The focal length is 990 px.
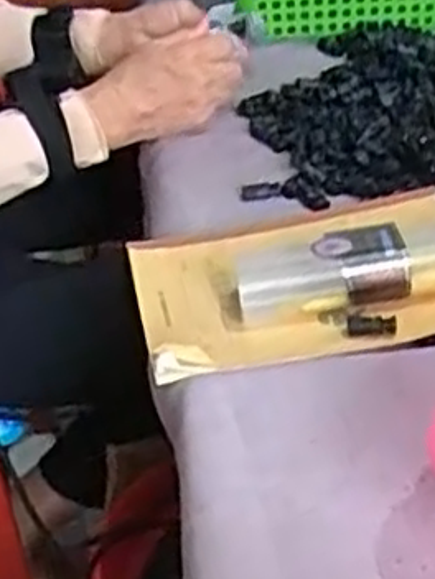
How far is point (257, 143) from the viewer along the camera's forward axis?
0.78m

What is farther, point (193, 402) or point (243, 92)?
point (243, 92)

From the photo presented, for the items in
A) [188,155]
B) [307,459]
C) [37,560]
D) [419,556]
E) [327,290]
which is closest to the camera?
[419,556]

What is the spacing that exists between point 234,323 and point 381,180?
19.0cm

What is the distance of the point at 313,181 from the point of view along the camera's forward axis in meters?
0.72

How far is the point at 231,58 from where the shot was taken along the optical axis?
2.671 feet

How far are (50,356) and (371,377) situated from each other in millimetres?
419

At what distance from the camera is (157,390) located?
0.54 meters

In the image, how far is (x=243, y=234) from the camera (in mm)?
656

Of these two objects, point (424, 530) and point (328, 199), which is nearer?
point (424, 530)

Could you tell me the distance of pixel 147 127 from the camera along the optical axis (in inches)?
31.33

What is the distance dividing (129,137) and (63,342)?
191 millimetres

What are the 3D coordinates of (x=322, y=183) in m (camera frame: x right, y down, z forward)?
(0.076, -0.077, 0.715)

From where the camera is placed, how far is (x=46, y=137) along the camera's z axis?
2.601 ft

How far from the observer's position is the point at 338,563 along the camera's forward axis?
41.2 cm

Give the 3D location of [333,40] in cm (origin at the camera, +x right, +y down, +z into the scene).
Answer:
(10.9, -23.5, 93.1)

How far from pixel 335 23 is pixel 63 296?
35.7 cm

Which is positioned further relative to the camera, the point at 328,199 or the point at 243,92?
the point at 243,92

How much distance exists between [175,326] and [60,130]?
0.27 metres

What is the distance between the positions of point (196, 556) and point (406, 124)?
1.383ft

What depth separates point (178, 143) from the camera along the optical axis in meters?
0.79

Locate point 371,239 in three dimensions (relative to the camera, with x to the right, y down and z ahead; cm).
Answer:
(8.8, -2.9, 56.3)

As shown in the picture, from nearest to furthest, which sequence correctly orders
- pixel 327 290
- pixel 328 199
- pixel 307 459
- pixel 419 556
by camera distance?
1. pixel 419 556
2. pixel 307 459
3. pixel 327 290
4. pixel 328 199
